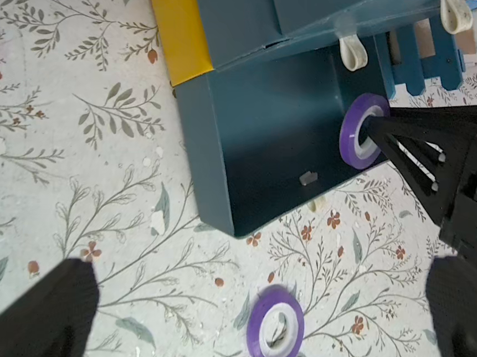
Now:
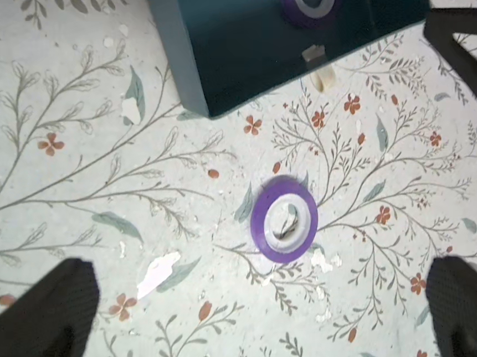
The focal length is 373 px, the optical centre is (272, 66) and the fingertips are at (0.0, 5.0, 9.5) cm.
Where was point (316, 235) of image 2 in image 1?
[301, 344]
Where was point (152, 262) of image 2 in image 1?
out of view
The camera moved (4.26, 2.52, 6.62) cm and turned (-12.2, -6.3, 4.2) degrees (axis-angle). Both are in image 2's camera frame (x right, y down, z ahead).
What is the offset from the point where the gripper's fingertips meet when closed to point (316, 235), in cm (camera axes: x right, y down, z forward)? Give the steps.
Match in image 1: (301, 344)
Lens distortion: small
Without the rotation = (301, 344) rotated by (12.2, 6.3, -4.2) degrees = (352, 235)
Parallax in x = 352 - 316 = 36 px
Pixels from centre = 352 - 272 = 80 px
Depth = (focal length × move right - pixels from centre × move ahead) / parallax = (373 × 4.26 - 80 × 6.62) / 36 = (1588.98 - 529.6) / 36 = 1059.38 / 36 = 29.4 cm
Right of the camera ≈ 3.5 cm
Down from the camera ≈ 12.5 cm
Offset = (right, down, depth) - fingertips = (3.5, 12.5, 29.4) - (0.0, 5.0, 9.5) = (3.5, 7.5, 19.9) cm
Would closing now pinch that exact spot? no
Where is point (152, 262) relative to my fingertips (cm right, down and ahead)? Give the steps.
Match in image 1: out of view, so can't triangulate
Depth ≈ 23.7 cm
Right of the camera ≈ -7.6 cm
Down from the camera ≈ 11.7 cm
Offset = (right, down, depth) - fingertips = (-7.6, 11.7, 23.7) - (0.0, 5.0, 9.5) = (-7.6, 6.7, 14.2) cm
Would closing now pinch that exact spot? no
